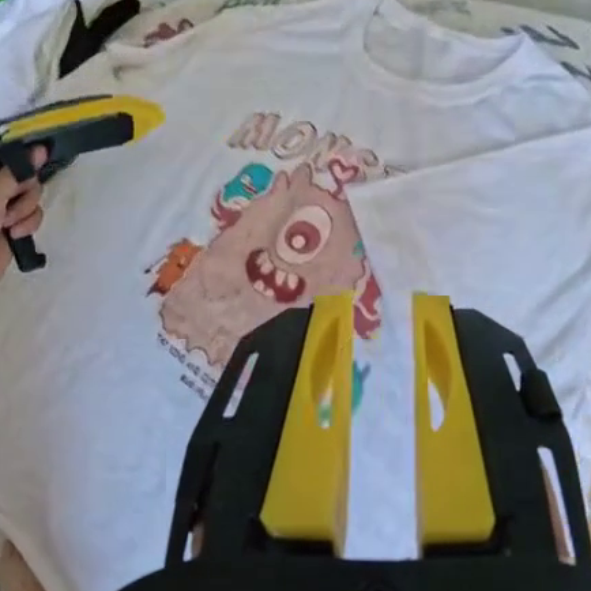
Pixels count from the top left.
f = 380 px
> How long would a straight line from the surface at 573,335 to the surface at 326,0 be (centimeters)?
44.2 cm
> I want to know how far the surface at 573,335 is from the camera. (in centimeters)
21.4 cm
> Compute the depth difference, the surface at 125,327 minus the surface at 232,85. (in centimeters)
-5.3 cm
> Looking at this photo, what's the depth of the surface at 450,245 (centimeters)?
25.6 cm
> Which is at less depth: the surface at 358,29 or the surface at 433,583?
the surface at 433,583
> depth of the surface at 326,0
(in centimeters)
37.7 cm
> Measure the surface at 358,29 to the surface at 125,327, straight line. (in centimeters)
36.8 cm
